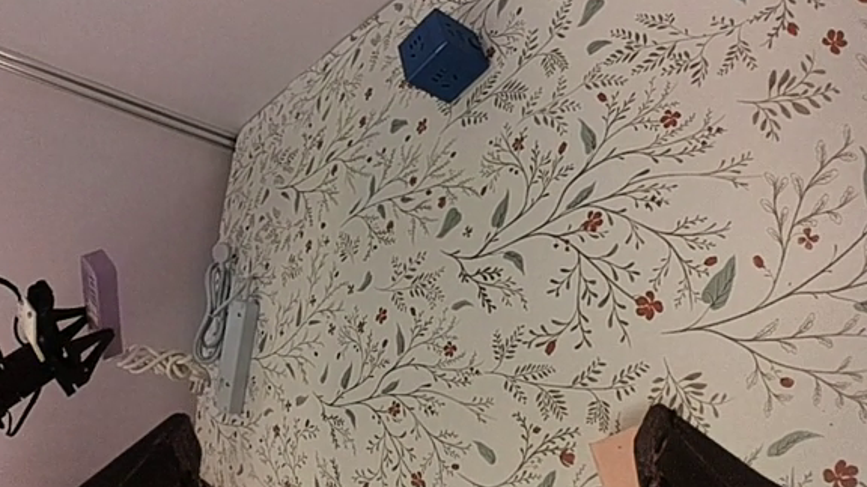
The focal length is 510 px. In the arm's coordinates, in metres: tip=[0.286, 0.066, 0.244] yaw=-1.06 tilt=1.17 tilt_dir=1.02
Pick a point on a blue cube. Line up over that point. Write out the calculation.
Blue cube: at (441, 53)
Where the gripper would land: (737, 401)
Error right in the picture ≈ -0.163 m
Error up in the picture ≈ 0.323 m
Picture right, in the arm's axes = (cos(yaw), sin(yaw)) = (cos(-1.06), sin(-1.06)) = (0.489, -0.872)
Picture up, in the arm's axes = (-sin(yaw), cos(yaw)) = (0.872, 0.489)
Move = error right × picture right + error up × picture up = -0.163 × (0.489, -0.872) + 0.323 × (0.872, 0.489) = (0.202, 0.300) m
Target = tip + move = (0.286, 0.066) + (0.202, 0.300) = (0.488, 0.366) m
Length of the move = √(0.202² + 0.300²) = 0.362 m
Lined up already (within 0.02 m)? 0.362 ≥ 0.02, so no
